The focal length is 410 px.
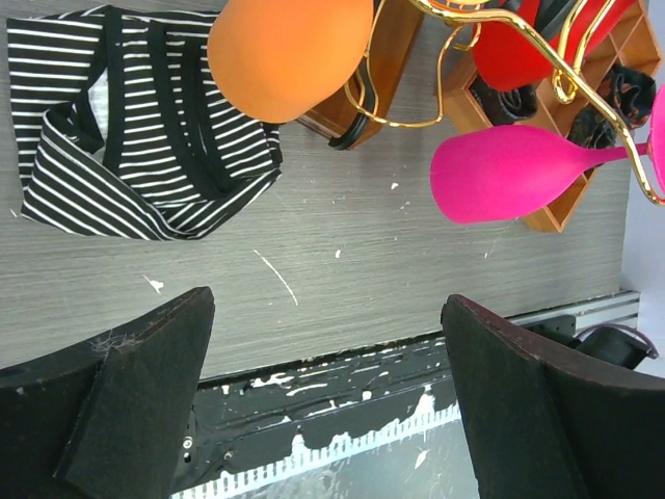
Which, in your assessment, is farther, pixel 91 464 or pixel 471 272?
pixel 471 272

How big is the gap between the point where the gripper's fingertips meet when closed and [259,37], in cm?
14.5

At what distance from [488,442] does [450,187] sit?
0.264 m

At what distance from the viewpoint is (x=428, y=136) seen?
494 mm

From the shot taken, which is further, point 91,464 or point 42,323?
point 42,323

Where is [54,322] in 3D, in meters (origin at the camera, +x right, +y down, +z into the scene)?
(-0.235, 0.060, 0.340)

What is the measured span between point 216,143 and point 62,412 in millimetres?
331

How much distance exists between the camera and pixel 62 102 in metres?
0.311

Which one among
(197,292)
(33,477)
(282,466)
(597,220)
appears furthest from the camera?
(597,220)

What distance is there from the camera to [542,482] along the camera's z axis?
8.1 cm

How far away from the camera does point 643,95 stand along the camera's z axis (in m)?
0.575

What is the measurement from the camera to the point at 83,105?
315 millimetres

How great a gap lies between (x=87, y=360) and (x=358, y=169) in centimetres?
39.9

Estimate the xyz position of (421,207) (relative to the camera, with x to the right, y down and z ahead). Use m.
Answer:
(0.109, -0.054, 0.503)

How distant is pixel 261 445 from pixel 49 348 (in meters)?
0.230

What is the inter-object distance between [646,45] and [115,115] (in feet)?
2.400

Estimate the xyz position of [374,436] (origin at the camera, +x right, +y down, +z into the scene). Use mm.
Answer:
(53, 233, 511)

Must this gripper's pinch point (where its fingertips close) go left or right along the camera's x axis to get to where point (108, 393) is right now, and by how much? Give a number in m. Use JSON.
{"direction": "left", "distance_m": 0.043}

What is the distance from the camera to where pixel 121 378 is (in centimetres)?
8.6

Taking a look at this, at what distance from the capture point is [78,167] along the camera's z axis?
305 mm

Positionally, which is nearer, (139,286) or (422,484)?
(139,286)

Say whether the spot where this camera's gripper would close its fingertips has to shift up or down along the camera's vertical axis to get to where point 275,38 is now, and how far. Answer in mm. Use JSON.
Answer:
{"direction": "up", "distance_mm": 124}

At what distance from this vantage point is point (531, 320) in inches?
24.49

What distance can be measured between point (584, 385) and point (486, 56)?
36.5 cm

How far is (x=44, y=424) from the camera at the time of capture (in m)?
0.063

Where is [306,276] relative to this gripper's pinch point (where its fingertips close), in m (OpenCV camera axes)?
(-0.027, 0.010, 0.293)

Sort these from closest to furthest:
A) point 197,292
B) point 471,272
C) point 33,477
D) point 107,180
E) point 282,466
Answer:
point 33,477
point 197,292
point 107,180
point 282,466
point 471,272
